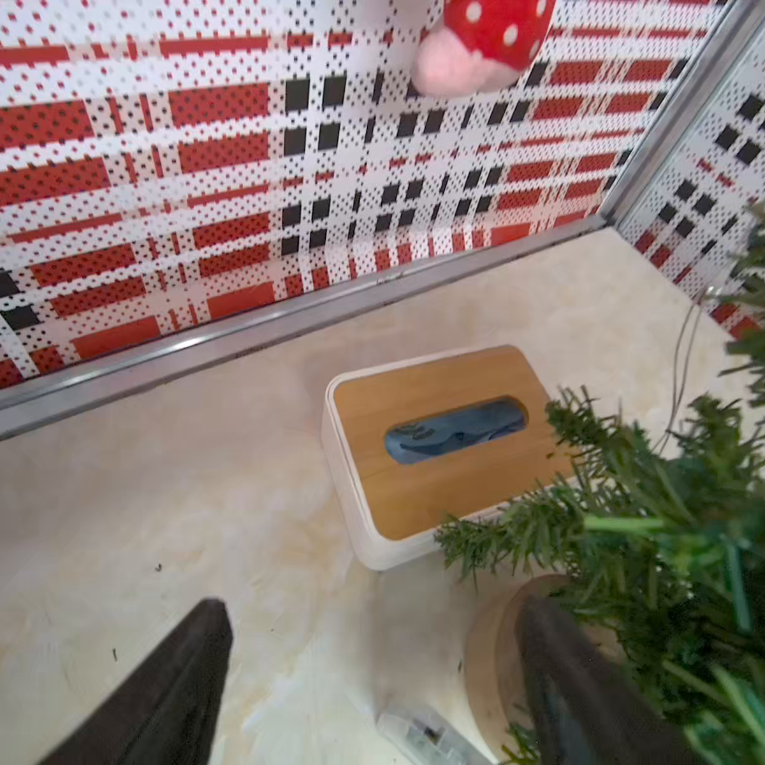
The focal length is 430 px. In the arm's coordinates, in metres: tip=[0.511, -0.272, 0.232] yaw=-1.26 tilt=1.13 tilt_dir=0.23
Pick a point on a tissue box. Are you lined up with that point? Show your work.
Tissue box: at (435, 450)
Going straight down, the gripper lands at: (314, 690)
Gap right in the image ≈ 0.071 m
Gap up in the image ≈ 0.129 m
Image right, in the arm's axes = (cos(yaw), sin(yaw)) = (cos(-1.26), sin(-1.26)) = (0.306, -0.952)
Image up, in the arm's axes = (-sin(yaw), cos(yaw)) = (0.952, 0.306)
Move = gap right * image right + gap up * image up = 0.071 * (0.306, -0.952) + 0.129 * (0.952, 0.306) = (0.145, -0.028) m
New position = tip + move = (0.511, -0.272) + (0.145, -0.028) = (0.656, -0.300) m
Distance to move = sqrt(0.145^2 + (-0.028)^2) = 0.148 m
Lined up (within 0.02 m)? 0.148 >= 0.02, so no
